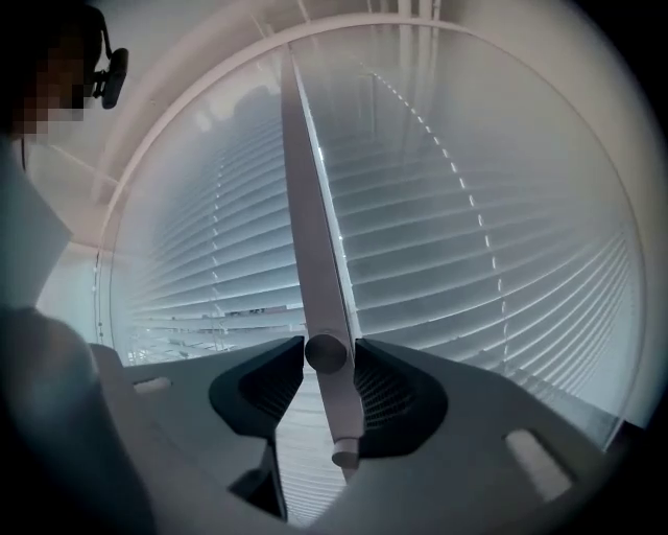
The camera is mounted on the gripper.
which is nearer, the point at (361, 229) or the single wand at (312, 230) single wand at (312, 230)
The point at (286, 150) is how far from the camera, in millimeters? 136
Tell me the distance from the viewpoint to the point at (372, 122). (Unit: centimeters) 18.5
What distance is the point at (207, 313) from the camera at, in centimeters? 21.2
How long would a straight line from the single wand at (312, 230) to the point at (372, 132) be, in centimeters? 18.5
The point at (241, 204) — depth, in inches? 8.6
